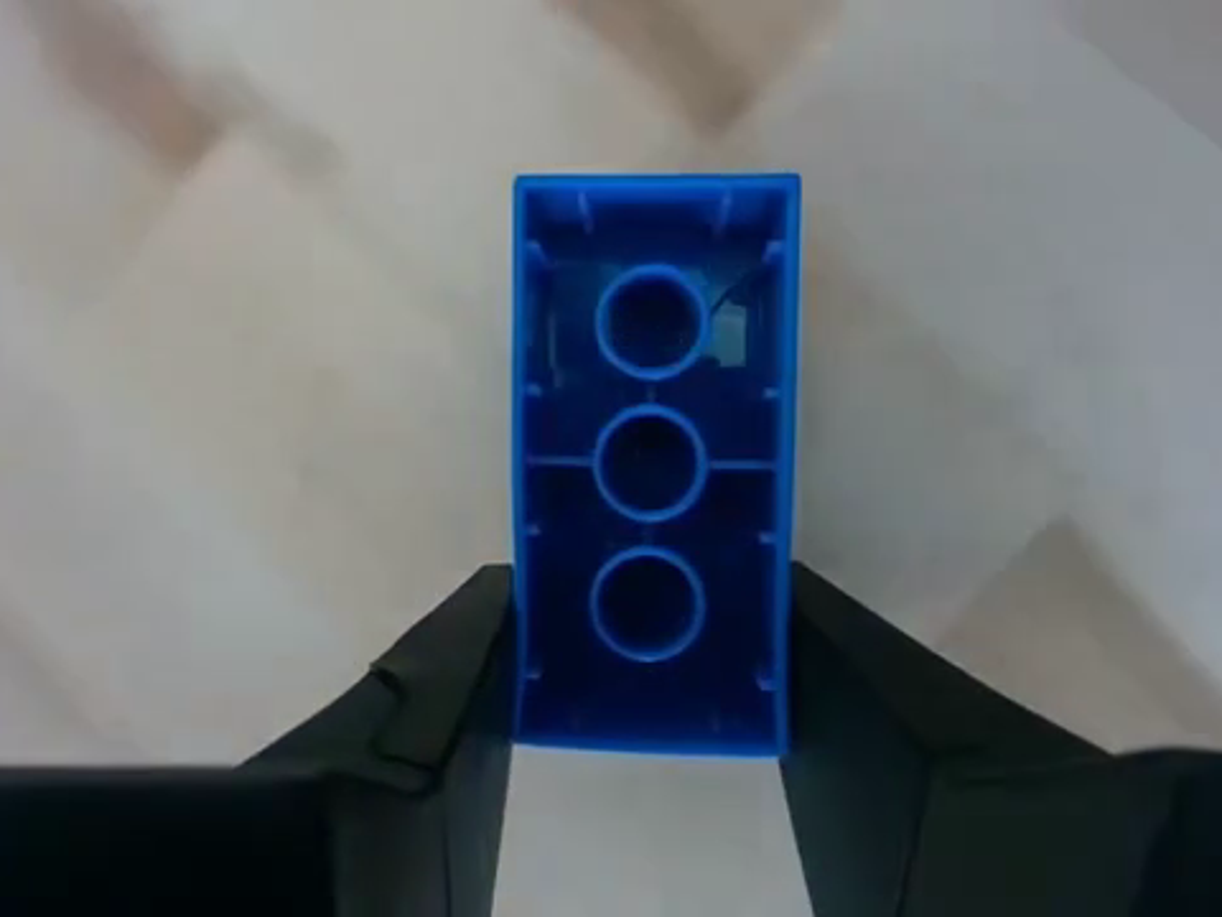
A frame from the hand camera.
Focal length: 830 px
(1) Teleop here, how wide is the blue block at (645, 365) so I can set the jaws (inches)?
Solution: It measures about 1.1in.
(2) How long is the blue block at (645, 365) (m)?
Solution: My estimate is 0.061m.
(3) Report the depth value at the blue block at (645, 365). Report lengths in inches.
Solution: 3.7in from the camera.
